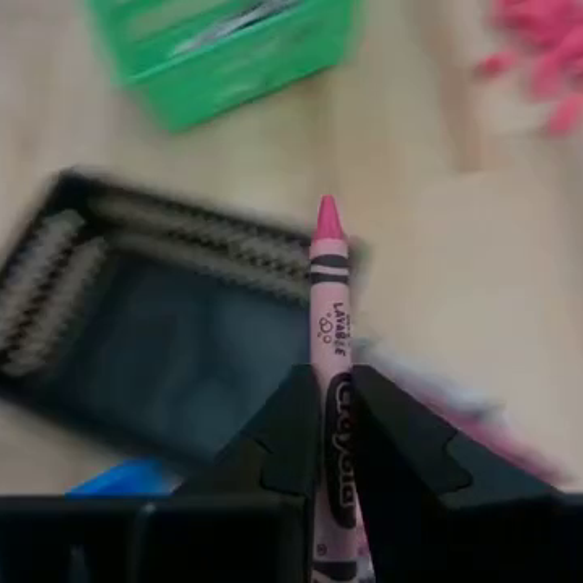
* **jaw tip to the pink crayon seen at [336, 540] distance (cm):** 3
* **Cam-frame TCP up/down to face the green tray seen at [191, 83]:** up
* **left or right from the fingertips to the green tray:** left
* **remaining end effector advance to the green tray (cm):** 23
